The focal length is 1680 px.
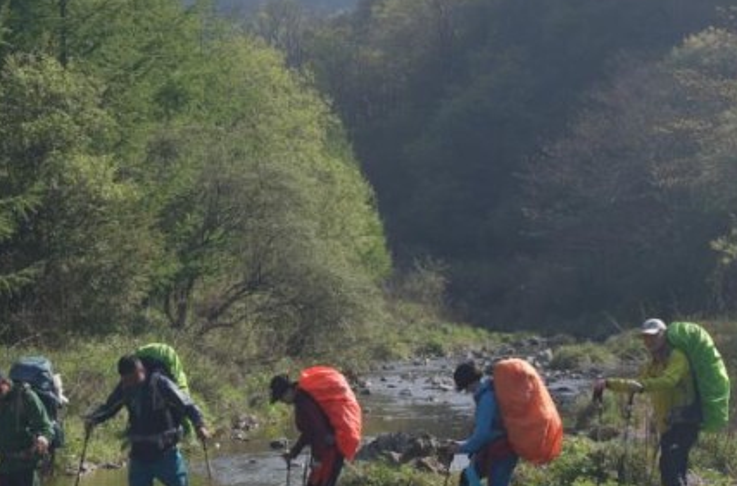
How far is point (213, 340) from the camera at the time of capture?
4178 cm

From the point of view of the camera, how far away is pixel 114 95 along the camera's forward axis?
41652 mm

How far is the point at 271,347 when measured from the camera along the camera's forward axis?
139 ft

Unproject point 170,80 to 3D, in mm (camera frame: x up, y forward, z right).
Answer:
(4493, 45842, -5454)

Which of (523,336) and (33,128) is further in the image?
(523,336)

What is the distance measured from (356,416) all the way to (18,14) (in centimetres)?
2575

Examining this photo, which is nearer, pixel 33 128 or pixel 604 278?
pixel 33 128

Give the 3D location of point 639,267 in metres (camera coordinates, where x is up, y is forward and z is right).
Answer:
(-0.97, 66.41, 10.46)

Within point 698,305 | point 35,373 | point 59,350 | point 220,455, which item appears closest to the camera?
point 35,373

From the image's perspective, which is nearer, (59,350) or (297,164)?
(59,350)

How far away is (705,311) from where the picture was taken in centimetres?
5941

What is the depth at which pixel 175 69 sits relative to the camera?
46.2m

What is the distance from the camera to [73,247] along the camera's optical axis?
1461 inches

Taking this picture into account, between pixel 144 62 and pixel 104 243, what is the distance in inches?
329

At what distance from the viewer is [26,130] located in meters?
36.7

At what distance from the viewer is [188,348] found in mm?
38615

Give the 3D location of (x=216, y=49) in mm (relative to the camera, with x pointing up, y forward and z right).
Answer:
(5885, 50558, -4594)

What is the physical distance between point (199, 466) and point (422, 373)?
72.6ft

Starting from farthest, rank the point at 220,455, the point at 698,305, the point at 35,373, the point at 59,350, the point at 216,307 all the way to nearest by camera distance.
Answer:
the point at 698,305 → the point at 216,307 → the point at 59,350 → the point at 220,455 → the point at 35,373

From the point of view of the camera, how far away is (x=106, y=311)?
3762 centimetres

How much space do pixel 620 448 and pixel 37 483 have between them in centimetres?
715

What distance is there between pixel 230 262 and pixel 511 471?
2506 cm

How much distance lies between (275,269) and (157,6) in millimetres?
8681
